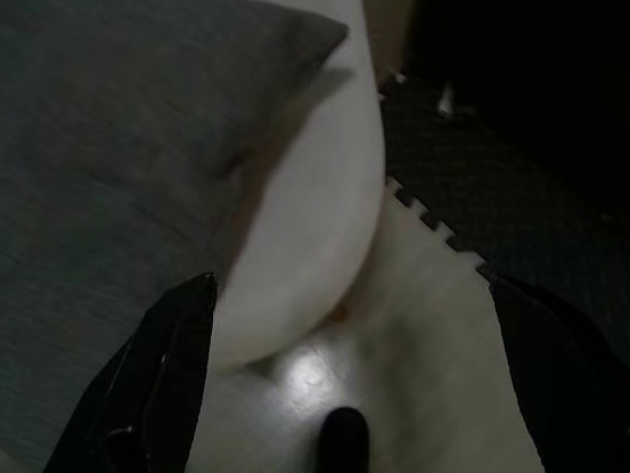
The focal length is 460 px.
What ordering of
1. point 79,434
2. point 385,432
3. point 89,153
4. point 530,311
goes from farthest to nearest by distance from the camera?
point 385,432, point 89,153, point 530,311, point 79,434

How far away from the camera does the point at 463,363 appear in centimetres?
68.6

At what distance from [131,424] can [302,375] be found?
647mm

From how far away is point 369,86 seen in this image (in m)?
0.334

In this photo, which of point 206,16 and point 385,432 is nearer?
point 206,16

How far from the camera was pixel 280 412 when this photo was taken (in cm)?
67.5

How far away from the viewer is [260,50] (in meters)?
0.242

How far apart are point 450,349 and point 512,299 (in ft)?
2.072

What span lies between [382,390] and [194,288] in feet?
2.058

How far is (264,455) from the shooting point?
0.657 m

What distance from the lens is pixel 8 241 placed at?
0.211 meters

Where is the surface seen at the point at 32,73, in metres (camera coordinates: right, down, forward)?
(-0.132, -0.076, 0.214)

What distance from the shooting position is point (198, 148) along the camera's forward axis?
9.09 inches

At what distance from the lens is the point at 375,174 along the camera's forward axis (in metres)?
0.323

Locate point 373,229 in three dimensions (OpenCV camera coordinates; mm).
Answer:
(41, -5, 324)

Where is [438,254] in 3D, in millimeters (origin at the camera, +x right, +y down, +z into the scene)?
(199, 29, 746)

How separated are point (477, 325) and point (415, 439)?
0.192m

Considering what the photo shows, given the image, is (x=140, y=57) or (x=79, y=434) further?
(x=140, y=57)

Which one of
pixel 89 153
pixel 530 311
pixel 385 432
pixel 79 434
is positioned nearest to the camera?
pixel 79 434

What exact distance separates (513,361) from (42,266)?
20.4 cm

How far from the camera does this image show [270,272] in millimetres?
317

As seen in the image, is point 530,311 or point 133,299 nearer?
point 530,311

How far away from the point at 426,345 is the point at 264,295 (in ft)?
1.480
